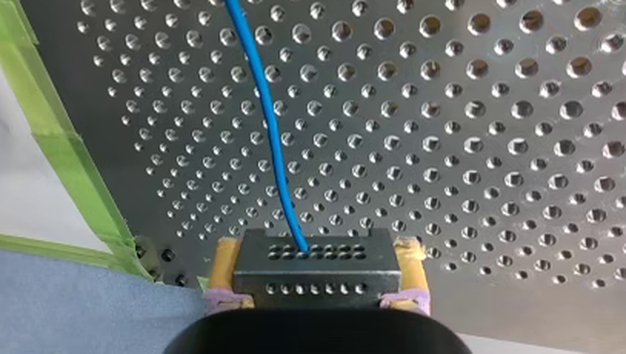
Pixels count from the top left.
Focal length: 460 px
**Question:** Tell me the distance from the camera to the dull grey perforated metal table near (506, 145). Use cm. Round it.
**Answer:** 23 cm

**Question:** closer to camera: the spot at (102, 234) or the spot at (168, 199)?
**Answer:** the spot at (168, 199)

**Question:** How long would a straight line from the spot at (29, 254) to the dull grey perforated metal table near (506, 145) be? Use cm. Round it.
**Answer:** 47 cm

